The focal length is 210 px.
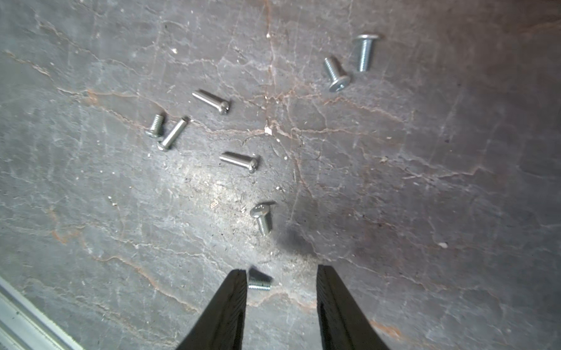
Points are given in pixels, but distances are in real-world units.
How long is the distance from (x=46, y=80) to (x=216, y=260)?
16.3cm

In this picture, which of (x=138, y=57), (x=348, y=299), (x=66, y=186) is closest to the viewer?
(x=348, y=299)

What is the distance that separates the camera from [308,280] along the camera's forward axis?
0.130m

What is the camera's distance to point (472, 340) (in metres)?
0.118

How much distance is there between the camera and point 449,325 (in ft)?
0.392

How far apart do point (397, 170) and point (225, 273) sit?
11.9cm

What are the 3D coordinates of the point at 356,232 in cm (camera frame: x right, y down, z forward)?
(4.3, 3.0, 12.1)

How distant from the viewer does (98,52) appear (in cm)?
13.2

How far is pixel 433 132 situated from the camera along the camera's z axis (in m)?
0.106

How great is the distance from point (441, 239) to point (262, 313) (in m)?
0.113

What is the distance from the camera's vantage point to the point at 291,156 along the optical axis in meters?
0.121

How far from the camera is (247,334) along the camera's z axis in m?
0.143

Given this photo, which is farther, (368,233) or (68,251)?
(68,251)

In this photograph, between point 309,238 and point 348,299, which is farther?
point 309,238

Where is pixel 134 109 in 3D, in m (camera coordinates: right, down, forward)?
(-0.093, -0.039, 0.134)

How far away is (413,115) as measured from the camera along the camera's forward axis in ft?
0.350

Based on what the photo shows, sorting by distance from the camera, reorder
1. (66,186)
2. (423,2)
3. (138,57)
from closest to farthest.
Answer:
(423,2)
(138,57)
(66,186)

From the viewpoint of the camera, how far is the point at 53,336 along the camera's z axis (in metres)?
0.174

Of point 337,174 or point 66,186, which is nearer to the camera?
point 337,174

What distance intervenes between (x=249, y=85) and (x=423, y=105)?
93 mm

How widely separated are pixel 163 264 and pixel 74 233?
0.073 m

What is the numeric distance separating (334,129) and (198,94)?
8.1 cm

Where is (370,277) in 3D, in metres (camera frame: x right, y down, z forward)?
(0.052, 0.054, 0.123)
